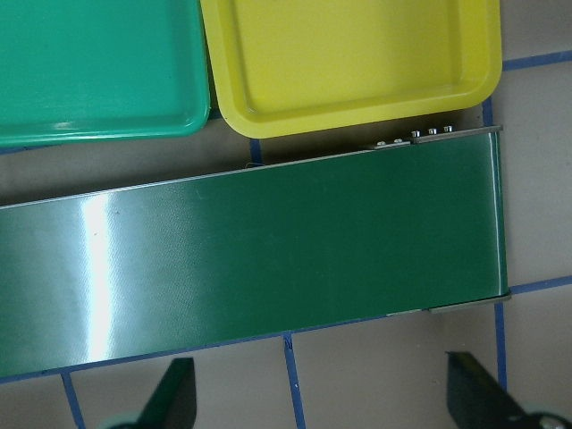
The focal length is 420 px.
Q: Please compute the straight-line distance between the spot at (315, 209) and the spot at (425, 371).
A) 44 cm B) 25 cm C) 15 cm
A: B
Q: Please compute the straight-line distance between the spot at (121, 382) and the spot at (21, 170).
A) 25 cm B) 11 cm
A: A
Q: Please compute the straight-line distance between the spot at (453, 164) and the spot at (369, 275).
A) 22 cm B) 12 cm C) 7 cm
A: B
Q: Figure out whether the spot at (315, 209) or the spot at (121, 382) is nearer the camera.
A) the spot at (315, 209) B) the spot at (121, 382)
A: A
